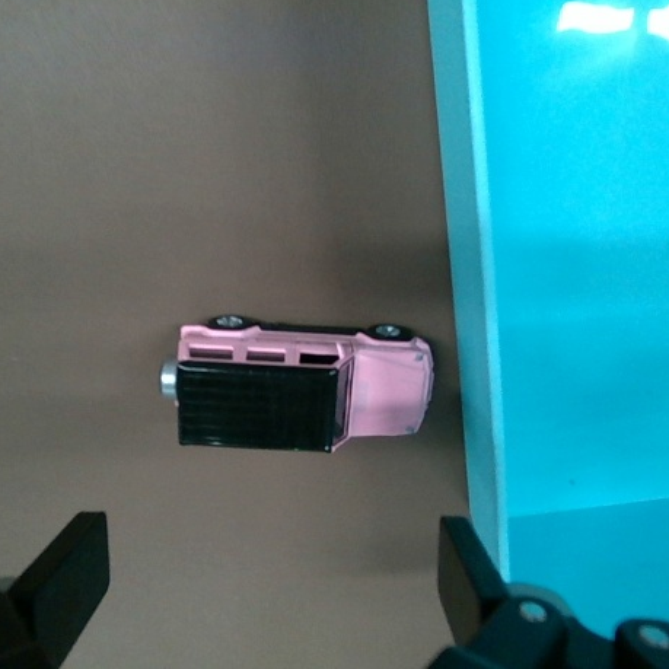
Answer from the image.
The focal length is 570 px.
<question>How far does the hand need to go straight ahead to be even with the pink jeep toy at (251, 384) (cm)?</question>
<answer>9.0 centimetres</answer>
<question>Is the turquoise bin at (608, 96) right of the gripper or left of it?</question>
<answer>Right</answer>
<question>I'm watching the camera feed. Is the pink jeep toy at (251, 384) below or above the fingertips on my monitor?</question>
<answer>Above</answer>
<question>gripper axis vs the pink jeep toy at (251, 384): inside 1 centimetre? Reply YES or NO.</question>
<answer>NO</answer>
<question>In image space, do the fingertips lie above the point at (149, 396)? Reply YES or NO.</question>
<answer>NO</answer>
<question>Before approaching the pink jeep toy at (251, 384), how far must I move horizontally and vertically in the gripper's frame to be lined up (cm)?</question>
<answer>Left 1.7 centimetres, up 2.2 centimetres</answer>
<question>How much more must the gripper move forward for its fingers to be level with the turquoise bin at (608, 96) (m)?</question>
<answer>0.109 metres</answer>
